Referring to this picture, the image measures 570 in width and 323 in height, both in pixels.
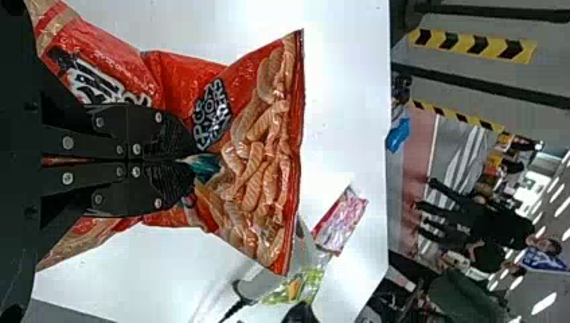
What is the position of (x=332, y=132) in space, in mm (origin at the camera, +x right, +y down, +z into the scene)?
(84, -49, 518)

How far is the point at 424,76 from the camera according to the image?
148.4 cm

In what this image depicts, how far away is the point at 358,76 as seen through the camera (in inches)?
19.80

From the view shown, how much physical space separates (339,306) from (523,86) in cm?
188.0

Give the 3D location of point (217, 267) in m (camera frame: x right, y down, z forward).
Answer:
(-0.101, 0.160, 0.434)

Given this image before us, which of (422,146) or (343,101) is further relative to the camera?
(422,146)

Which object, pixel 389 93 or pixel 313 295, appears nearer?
pixel 389 93

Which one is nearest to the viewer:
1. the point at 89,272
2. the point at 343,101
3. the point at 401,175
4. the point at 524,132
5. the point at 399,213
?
the point at 89,272

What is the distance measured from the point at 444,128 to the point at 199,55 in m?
4.621

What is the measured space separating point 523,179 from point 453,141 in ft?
22.808

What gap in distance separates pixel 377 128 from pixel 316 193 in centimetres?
21.2

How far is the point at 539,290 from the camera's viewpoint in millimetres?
5658

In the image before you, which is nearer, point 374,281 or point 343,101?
point 343,101

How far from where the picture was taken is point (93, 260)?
0.944 ft

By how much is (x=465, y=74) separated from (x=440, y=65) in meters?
0.195

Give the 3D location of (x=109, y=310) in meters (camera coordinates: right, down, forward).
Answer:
(-0.196, 0.168, 0.323)

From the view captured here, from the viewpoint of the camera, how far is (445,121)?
4116 millimetres

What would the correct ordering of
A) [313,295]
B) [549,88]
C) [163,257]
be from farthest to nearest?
[549,88]
[313,295]
[163,257]

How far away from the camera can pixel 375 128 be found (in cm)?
64.2

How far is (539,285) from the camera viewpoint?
5.673 m

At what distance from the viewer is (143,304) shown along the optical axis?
357mm

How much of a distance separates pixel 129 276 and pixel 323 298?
31.76 inches

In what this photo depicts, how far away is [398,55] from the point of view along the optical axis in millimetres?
2258
